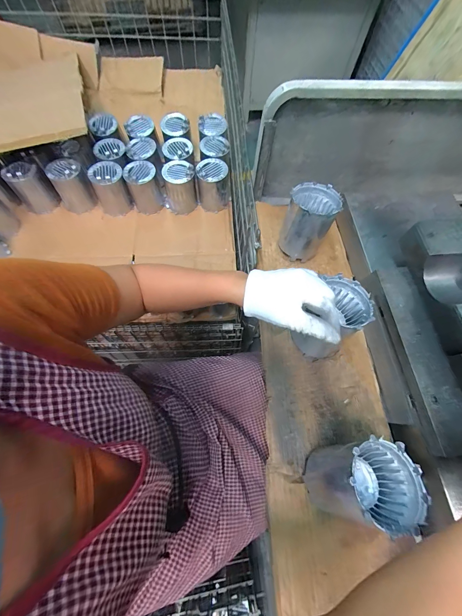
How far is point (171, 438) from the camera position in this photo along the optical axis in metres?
0.429

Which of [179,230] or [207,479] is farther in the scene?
[179,230]

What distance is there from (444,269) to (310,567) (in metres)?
0.475

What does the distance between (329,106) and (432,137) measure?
240 mm

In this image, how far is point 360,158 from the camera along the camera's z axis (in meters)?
0.553

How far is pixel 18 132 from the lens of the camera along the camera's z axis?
2.567 ft

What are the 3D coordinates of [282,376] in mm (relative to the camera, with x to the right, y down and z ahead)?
(91, 121, 444)

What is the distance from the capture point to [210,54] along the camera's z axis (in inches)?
37.54

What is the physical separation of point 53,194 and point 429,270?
0.929 m

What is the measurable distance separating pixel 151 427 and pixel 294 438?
234 millimetres

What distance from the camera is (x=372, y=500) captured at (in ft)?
1.080

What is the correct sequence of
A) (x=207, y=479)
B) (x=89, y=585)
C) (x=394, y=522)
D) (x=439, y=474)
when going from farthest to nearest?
(x=207, y=479) → (x=439, y=474) → (x=394, y=522) → (x=89, y=585)

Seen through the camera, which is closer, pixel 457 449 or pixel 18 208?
pixel 457 449

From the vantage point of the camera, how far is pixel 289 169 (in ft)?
1.808

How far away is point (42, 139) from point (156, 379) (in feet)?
2.182

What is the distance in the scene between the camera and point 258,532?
0.511m

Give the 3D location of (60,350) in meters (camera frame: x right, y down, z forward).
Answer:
(-0.166, 0.041, 0.245)

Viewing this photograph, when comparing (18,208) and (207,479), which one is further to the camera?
(18,208)

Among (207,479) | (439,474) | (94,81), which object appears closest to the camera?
(439,474)

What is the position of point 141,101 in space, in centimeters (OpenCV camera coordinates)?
(-35.0, -80.9, 98.1)

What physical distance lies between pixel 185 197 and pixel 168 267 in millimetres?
389

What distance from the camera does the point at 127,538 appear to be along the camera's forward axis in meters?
0.230

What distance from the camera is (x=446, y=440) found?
331mm
